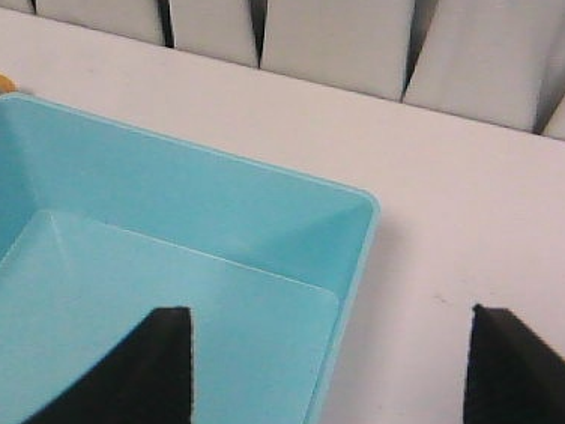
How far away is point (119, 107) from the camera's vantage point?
59.4 centimetres

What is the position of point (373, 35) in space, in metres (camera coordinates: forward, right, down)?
(0.559, 0.070, -0.135)

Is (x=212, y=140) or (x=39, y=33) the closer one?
(x=212, y=140)

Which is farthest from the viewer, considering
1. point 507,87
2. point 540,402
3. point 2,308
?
point 507,87

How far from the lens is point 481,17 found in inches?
20.18

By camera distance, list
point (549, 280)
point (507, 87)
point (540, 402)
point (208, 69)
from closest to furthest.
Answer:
point (540, 402) < point (549, 280) < point (507, 87) < point (208, 69)

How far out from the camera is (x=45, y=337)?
0.46m

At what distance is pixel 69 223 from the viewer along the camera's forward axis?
51.4cm

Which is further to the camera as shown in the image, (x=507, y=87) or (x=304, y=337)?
(x=507, y=87)

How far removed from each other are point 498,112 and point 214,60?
0.24 meters

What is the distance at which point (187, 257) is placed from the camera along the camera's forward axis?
0.50 meters

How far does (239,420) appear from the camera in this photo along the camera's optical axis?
44.0 cm

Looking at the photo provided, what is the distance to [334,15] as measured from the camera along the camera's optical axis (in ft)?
1.81

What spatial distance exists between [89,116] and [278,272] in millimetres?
157

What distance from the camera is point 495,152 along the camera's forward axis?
1.919ft

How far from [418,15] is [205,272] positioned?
0.819ft

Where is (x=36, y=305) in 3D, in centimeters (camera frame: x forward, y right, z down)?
(47.5, -15.2, 5.8)

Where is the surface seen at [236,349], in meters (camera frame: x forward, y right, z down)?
(0.466, -0.028, 0.085)

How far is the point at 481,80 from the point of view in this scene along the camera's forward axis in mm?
568

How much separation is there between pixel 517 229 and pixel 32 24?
437mm

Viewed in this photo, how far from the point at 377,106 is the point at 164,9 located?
0.20m

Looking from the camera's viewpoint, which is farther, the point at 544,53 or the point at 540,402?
the point at 544,53

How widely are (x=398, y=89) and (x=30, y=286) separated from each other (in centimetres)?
31.9
